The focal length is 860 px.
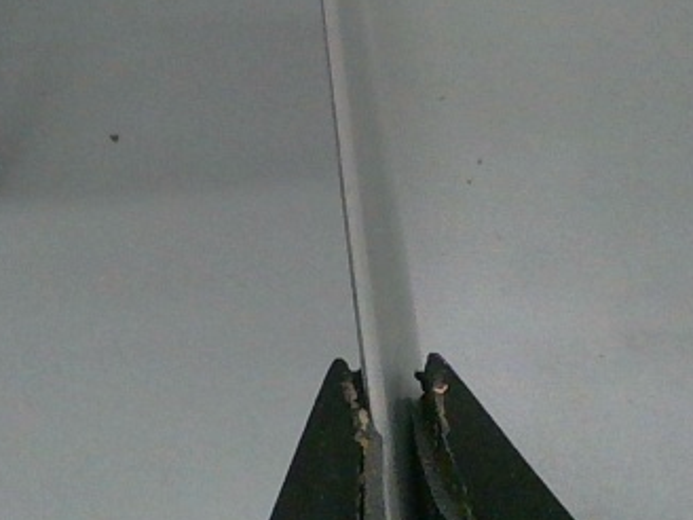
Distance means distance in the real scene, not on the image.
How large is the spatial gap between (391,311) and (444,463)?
3.1 centimetres

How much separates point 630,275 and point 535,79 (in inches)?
1.42

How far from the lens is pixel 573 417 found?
10.8 cm

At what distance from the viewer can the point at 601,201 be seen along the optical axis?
12.4cm

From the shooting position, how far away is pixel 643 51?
14.0 cm

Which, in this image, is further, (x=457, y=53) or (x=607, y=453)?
(x=457, y=53)

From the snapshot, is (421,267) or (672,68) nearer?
(421,267)

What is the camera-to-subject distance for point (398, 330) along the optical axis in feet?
0.358

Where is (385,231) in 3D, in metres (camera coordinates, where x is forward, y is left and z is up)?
(0.119, -0.005, 0.004)

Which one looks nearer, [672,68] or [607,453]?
[607,453]

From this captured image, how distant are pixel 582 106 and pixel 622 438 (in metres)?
0.052

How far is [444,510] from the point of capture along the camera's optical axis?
83mm

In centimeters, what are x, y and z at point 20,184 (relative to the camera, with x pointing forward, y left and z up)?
(107.3, 42.0, 9.7)

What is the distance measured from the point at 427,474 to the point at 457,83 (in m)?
0.069

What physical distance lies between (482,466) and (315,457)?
0.050 ft

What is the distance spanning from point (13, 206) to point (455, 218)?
103.5 cm

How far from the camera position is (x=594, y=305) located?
116 mm

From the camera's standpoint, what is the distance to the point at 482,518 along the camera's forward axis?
7.6 centimetres

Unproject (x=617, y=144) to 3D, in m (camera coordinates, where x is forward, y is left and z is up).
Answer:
(0.129, -0.041, 0.018)

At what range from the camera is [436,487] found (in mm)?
85

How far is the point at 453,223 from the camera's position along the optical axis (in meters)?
0.121
